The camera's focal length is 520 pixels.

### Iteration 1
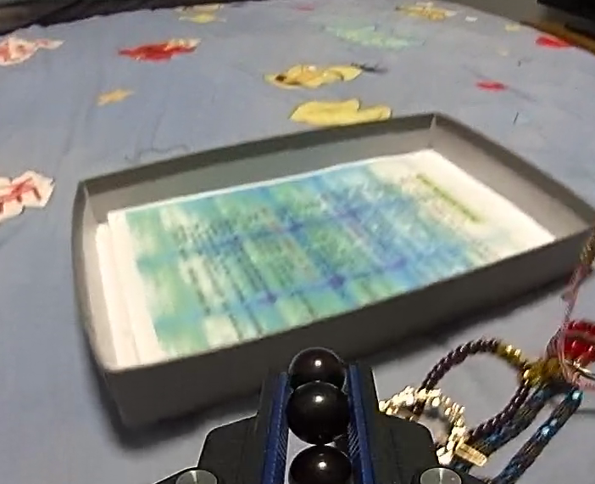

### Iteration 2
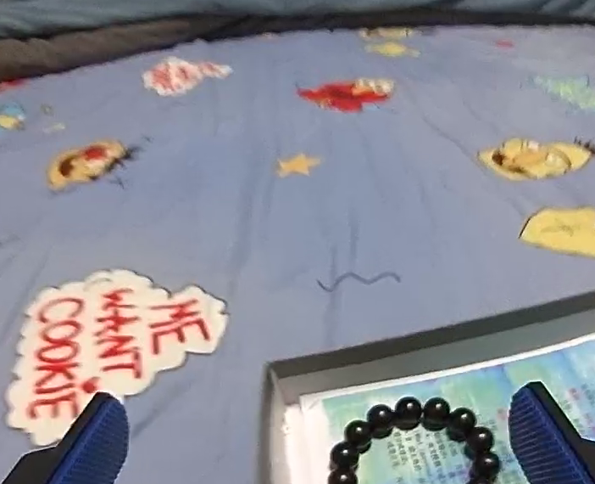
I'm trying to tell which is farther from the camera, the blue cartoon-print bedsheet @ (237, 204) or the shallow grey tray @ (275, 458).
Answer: the blue cartoon-print bedsheet
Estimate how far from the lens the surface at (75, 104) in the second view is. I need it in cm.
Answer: 74.1 cm
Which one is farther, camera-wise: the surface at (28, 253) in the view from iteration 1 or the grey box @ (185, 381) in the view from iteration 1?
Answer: the surface at (28, 253) in the view from iteration 1
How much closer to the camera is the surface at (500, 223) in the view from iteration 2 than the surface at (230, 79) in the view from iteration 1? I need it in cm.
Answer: 21.5 cm
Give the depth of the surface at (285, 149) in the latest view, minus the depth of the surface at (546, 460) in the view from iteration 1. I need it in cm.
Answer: 36.4 cm
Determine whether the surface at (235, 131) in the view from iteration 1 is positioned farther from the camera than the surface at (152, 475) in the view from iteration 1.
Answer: yep
